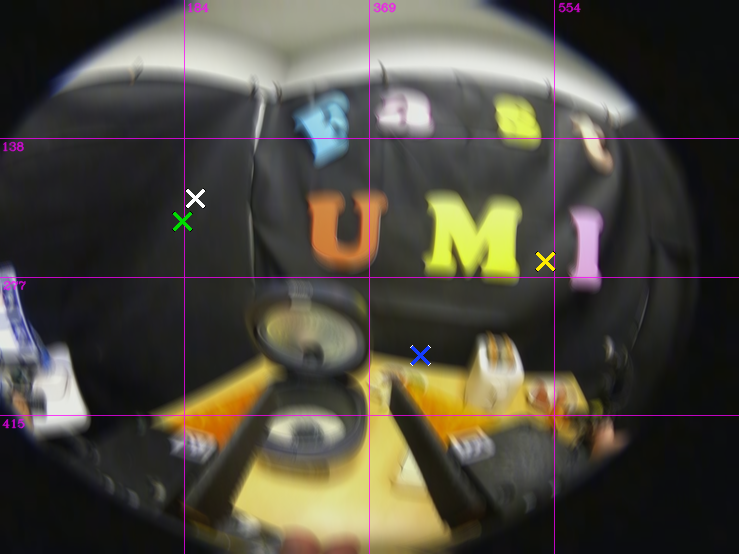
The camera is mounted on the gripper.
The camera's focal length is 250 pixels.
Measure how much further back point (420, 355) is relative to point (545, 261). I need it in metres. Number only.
0.182
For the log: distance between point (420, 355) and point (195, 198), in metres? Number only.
1.089
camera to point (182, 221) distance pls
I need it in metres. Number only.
0.685
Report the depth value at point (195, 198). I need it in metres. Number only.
0.710
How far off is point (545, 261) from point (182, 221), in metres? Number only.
1.292
